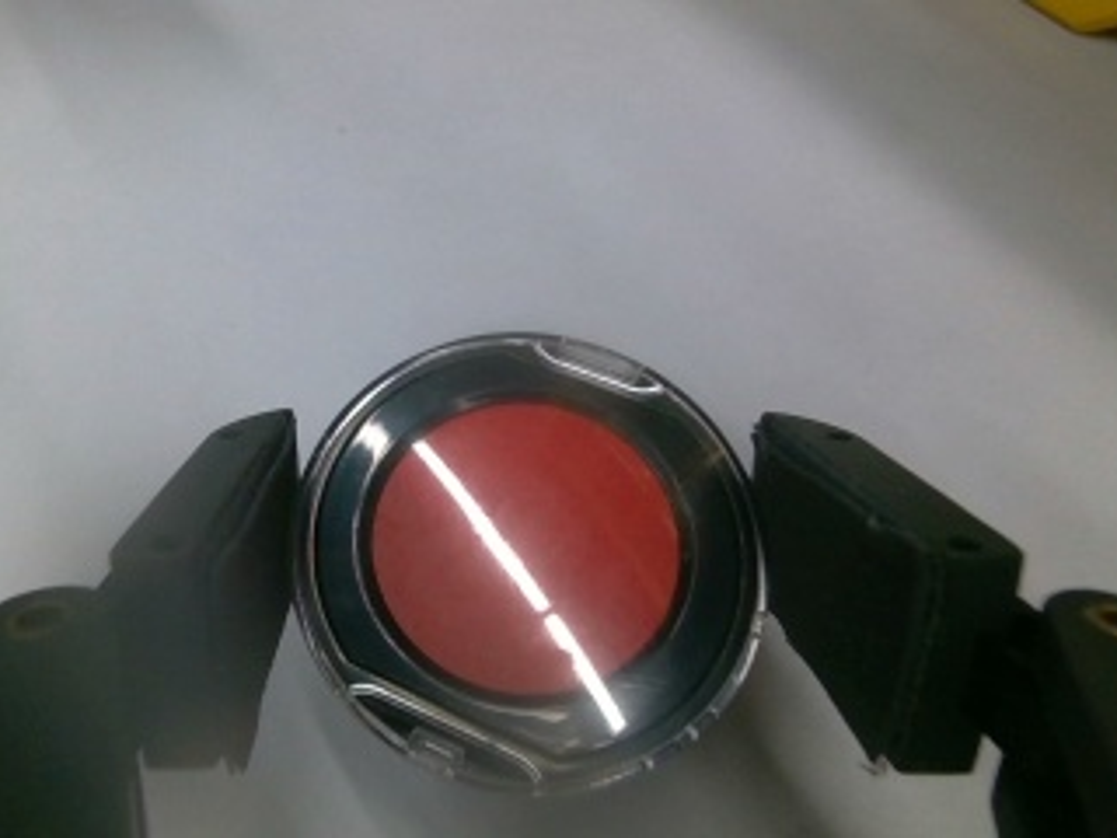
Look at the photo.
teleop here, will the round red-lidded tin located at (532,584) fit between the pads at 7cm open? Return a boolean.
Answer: true
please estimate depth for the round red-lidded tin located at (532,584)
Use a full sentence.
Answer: The distance from the camera to the round red-lidded tin located at (532,584) is 0.081m.
